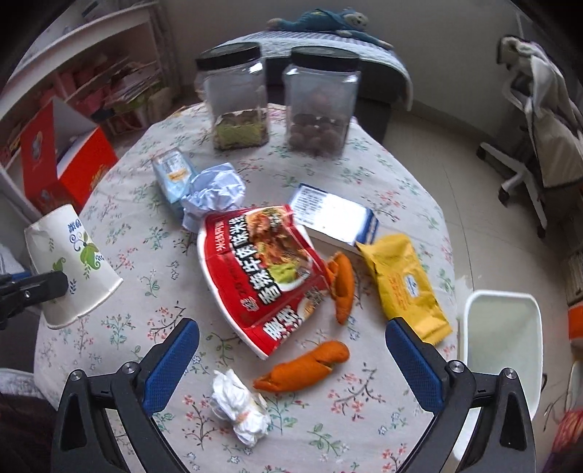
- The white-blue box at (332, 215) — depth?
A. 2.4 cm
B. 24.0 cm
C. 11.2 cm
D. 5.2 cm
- B
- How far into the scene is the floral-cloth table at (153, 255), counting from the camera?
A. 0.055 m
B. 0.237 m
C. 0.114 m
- B
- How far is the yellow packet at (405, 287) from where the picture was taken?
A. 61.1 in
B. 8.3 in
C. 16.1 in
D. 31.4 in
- B
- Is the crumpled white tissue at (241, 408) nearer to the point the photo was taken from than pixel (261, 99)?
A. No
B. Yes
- B
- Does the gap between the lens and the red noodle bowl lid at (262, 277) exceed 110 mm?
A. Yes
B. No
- A
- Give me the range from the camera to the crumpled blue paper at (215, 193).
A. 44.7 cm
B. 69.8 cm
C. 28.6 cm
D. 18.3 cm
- D
